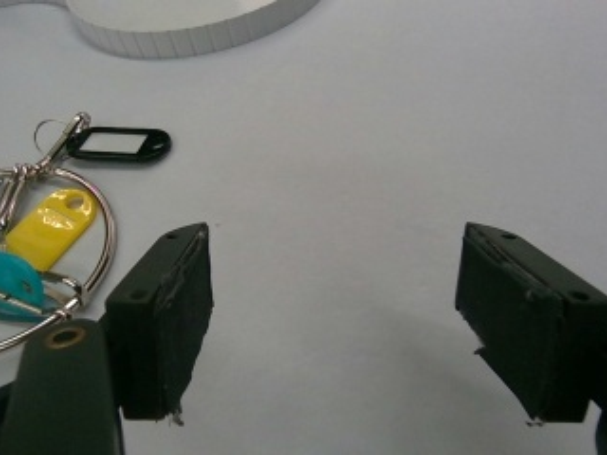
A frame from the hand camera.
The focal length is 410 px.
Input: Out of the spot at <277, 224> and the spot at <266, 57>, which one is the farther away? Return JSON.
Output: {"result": "spot at <266, 57>"}
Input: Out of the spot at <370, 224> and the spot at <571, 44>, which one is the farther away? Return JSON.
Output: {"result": "spot at <571, 44>"}
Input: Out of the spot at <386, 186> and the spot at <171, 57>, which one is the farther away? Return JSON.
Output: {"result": "spot at <171, 57>"}
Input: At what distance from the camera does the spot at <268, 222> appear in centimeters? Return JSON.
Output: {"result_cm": 15.3}
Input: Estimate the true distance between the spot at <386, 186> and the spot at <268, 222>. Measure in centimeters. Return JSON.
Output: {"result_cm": 4.7}
